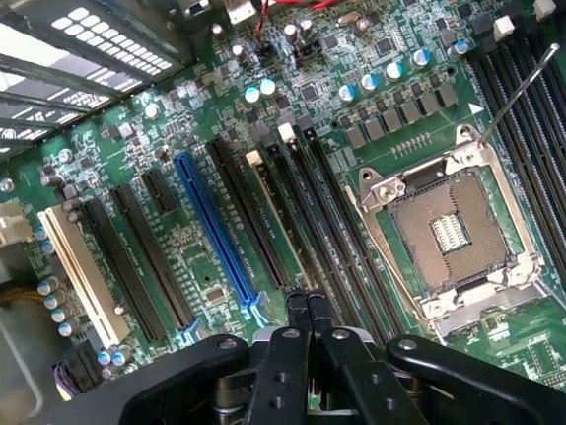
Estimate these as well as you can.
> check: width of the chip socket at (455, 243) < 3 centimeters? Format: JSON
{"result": false}
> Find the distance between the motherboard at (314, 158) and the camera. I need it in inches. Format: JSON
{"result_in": 8.3}
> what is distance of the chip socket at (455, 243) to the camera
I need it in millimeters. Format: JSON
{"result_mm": 211}
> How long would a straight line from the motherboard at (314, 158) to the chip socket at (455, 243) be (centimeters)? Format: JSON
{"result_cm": 9.0}
